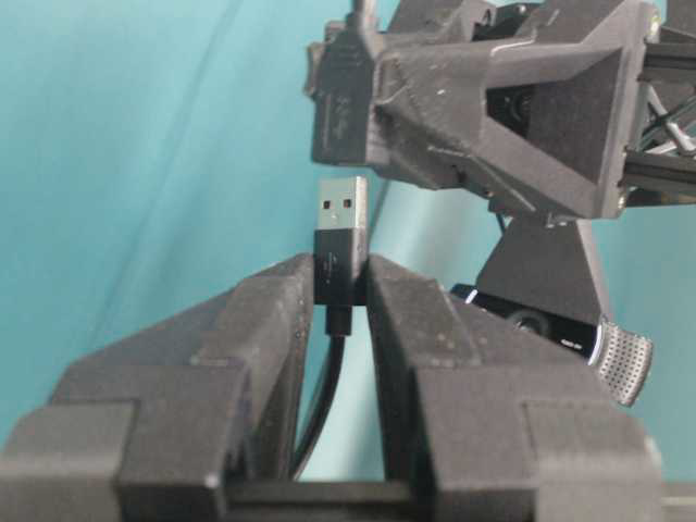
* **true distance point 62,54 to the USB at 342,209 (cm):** 16.5
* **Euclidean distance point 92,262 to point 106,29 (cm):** 10.2
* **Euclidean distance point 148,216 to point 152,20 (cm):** 9.2
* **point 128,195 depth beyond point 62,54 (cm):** 5.9
